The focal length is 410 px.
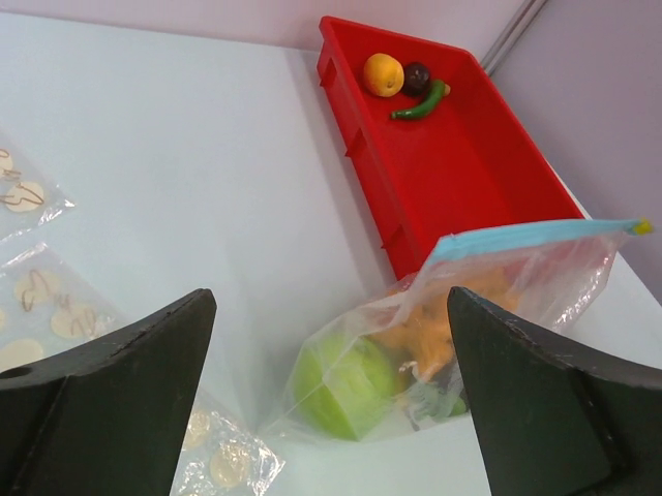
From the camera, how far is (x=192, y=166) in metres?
0.431

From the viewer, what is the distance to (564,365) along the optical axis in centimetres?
8.0

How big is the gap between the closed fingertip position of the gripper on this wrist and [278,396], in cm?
21.7

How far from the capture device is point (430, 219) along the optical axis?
529 mm

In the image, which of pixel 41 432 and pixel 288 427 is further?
pixel 288 427

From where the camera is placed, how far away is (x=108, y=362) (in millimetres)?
81

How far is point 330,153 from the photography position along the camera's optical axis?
0.528 m

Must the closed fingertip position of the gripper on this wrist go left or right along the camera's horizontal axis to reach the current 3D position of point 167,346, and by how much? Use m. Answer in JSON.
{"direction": "left", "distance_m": 0.044}

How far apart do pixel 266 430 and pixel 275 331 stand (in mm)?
84

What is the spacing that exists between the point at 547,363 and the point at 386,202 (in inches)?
14.80

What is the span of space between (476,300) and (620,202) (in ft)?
2.381

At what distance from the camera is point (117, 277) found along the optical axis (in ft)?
1.106

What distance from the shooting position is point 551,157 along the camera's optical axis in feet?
2.584

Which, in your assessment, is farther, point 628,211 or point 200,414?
point 628,211

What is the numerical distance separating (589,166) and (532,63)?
238mm

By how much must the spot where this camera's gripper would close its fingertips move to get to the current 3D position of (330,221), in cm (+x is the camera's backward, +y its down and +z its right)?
(-31.2, -4.9, -0.5)

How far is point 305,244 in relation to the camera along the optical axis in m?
0.430

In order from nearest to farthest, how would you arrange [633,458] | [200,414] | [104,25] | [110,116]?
[633,458] → [200,414] → [110,116] → [104,25]

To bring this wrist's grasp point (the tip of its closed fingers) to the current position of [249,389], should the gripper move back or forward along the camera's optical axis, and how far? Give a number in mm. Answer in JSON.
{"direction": "forward", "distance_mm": 179}

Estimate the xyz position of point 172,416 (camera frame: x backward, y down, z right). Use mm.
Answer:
(-111, 47, -46)

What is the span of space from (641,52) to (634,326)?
17.08 inches

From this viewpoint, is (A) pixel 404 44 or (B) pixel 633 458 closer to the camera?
(B) pixel 633 458

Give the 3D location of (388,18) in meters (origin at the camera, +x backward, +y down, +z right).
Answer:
(-0.667, -0.384, 0.086)

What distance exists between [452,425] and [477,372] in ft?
0.972

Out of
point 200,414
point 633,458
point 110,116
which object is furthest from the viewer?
point 110,116

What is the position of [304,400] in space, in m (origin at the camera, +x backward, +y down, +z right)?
(-0.304, 0.115, -0.024)

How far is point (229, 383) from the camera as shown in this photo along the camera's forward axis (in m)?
0.324
